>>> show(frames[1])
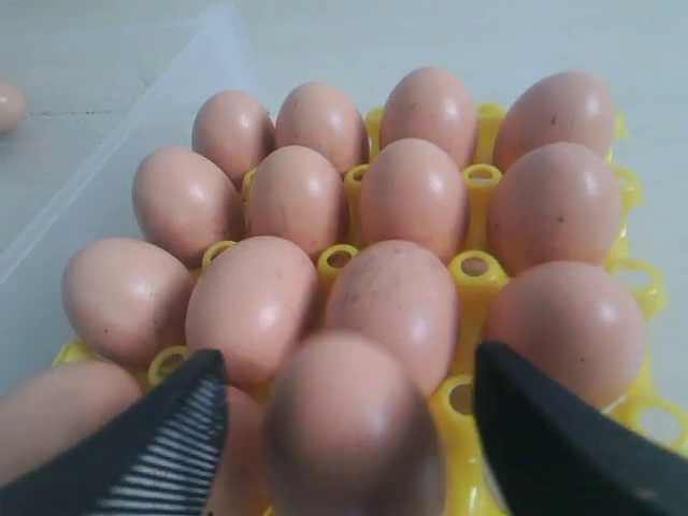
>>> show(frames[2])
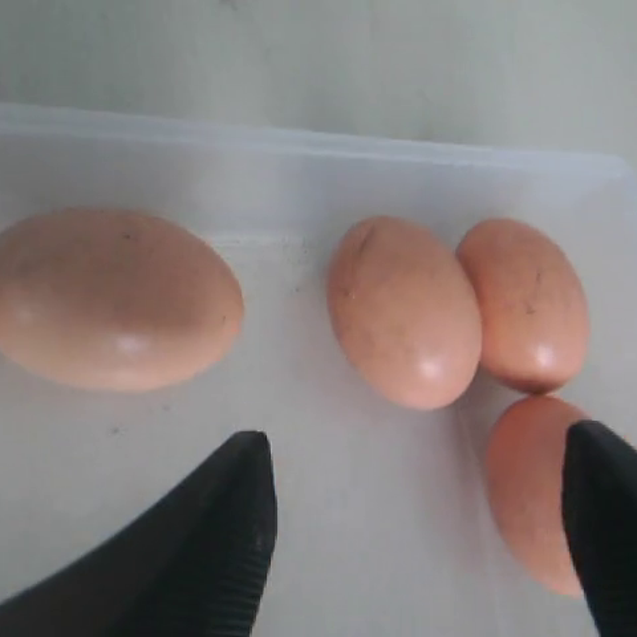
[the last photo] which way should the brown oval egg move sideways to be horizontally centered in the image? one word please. right
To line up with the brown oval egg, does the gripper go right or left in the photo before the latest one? left
